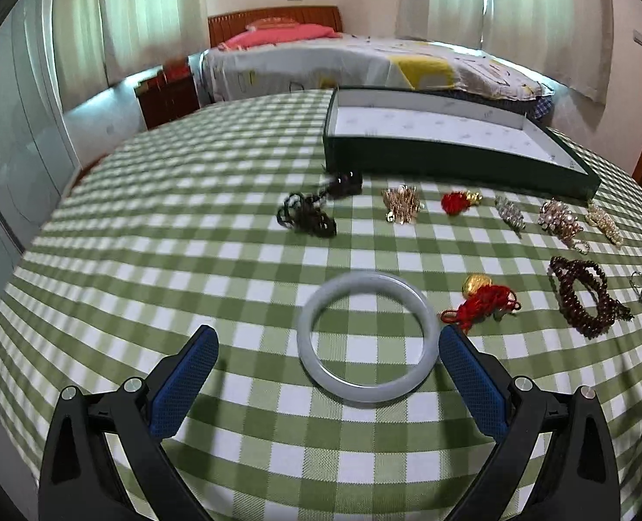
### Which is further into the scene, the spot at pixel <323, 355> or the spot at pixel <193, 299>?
spot at pixel <193, 299>

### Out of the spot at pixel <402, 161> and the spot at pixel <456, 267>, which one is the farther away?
spot at pixel <402, 161>

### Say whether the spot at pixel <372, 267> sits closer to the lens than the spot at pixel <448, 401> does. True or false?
false

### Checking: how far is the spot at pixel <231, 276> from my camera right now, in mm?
159

